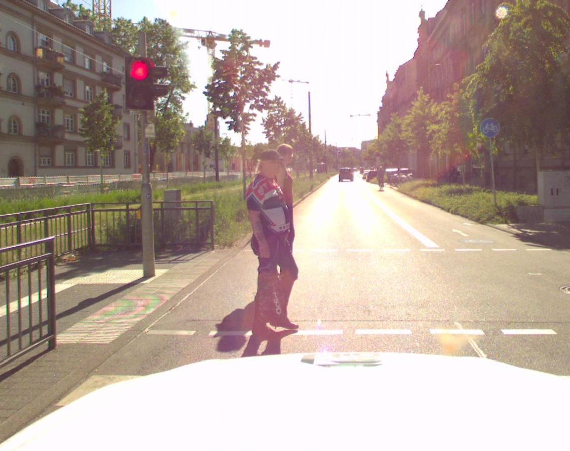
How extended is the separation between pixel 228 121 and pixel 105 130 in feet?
42.6

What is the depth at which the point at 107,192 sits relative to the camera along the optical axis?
30176 millimetres

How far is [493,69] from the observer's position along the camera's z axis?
47.8 feet

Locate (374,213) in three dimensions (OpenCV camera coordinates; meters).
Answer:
(3.33, -0.46, 17.47)

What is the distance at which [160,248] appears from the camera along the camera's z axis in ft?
32.6

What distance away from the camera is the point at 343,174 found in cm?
6621

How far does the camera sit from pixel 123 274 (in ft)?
25.5

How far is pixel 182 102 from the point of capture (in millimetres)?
67662

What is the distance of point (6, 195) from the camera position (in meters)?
21.6

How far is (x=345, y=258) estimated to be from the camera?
28.0 feet

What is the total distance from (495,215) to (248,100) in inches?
353

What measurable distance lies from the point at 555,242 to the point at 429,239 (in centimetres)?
261

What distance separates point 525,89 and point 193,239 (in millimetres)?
11188

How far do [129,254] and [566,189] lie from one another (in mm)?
11835

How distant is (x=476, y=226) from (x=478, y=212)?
184 centimetres

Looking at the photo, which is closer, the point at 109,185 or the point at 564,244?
the point at 564,244

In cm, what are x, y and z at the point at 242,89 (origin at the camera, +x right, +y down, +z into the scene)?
(-137, -456, 1630)

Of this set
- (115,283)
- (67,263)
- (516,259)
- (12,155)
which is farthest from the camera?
(12,155)

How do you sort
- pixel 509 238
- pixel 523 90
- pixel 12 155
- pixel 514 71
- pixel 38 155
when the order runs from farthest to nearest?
1. pixel 38 155
2. pixel 12 155
3. pixel 514 71
4. pixel 523 90
5. pixel 509 238

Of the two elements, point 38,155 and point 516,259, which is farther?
point 38,155

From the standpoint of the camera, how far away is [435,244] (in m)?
9.87

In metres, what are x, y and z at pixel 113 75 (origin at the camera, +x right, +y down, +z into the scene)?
(-18.35, -16.29, 53.80)

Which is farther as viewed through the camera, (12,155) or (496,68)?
(12,155)
